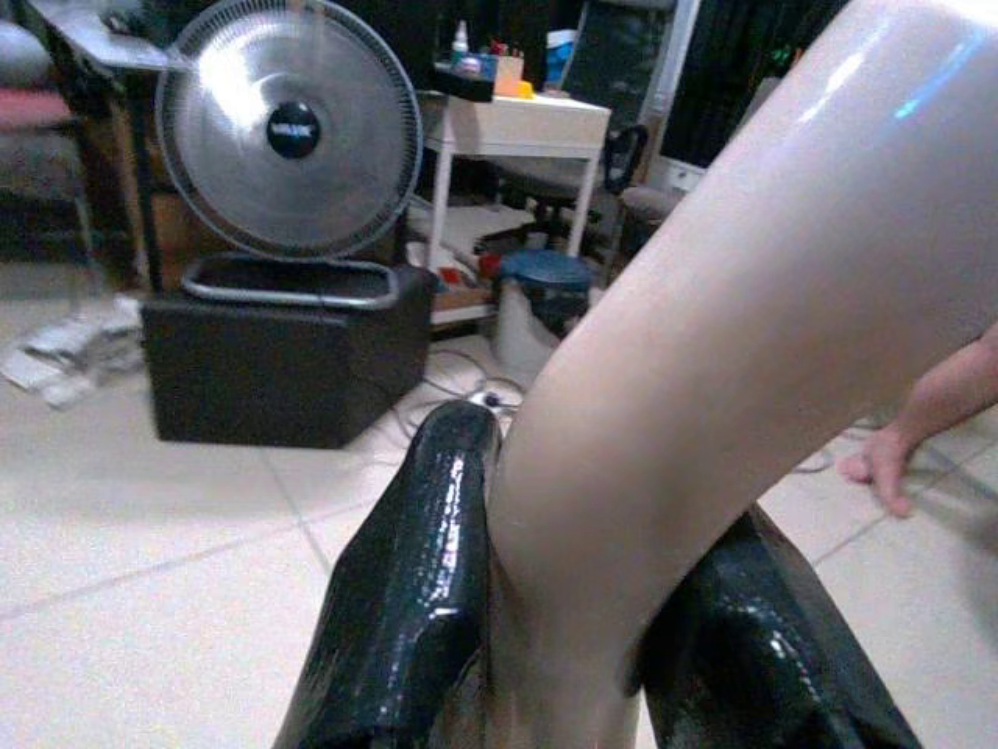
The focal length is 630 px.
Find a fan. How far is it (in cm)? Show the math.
Location: (289, 125)
Edges: (164, 154), (420, 154)
Size in pixels = 420 - 164 = 256 px
Real size: about 40.1 cm
Distance from the camera = focal length * real size / size in pixels = 630 * 40.1 / 256 = 98.7 cm
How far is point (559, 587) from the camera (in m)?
0.063
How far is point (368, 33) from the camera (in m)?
1.008
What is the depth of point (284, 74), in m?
0.990
